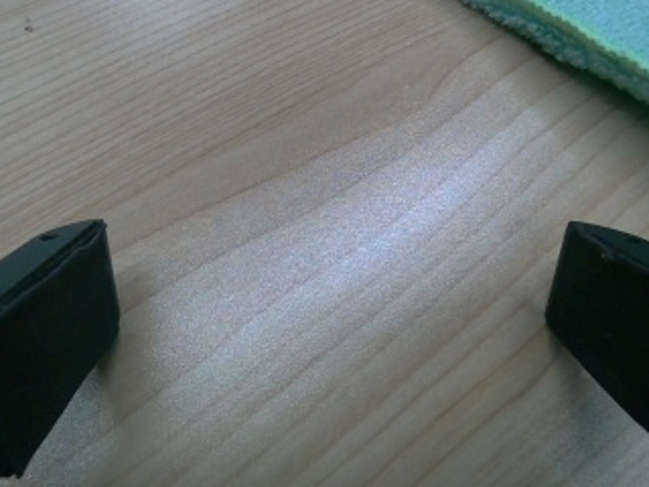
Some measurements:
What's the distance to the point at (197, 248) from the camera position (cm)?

10

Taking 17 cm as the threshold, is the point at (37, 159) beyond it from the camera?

no

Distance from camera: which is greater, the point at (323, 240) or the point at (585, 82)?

point at (585, 82)

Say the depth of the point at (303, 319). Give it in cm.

10

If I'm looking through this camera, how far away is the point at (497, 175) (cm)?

11

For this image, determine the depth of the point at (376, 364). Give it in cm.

9

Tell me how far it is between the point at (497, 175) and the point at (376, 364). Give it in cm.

6

